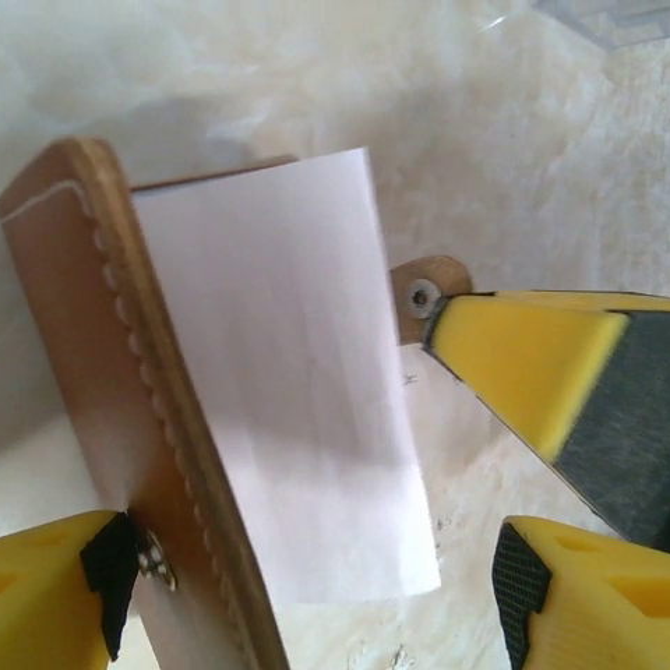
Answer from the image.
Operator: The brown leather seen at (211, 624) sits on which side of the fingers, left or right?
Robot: left
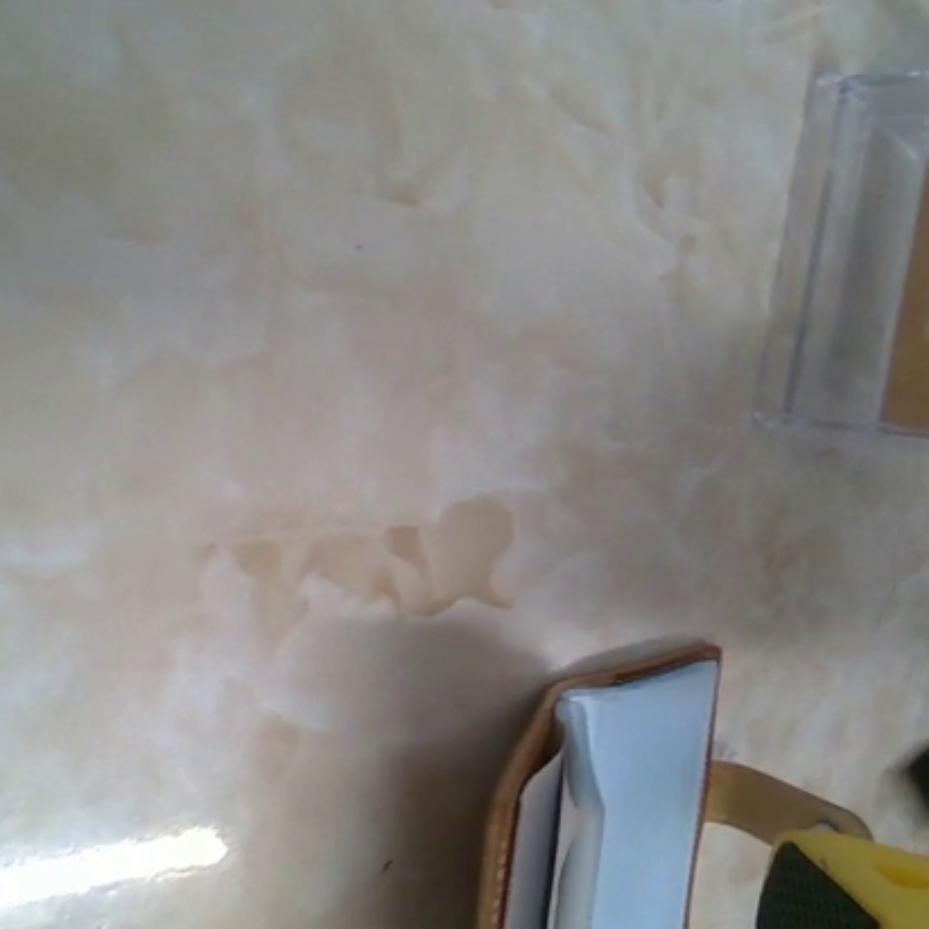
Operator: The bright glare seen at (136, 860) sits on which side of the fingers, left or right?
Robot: left
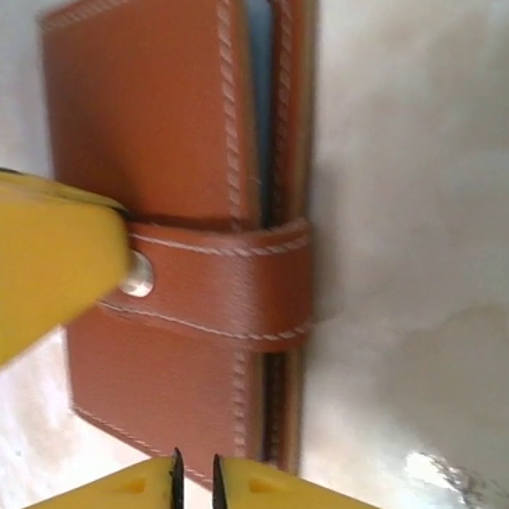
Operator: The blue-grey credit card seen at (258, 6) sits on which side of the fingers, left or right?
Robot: right
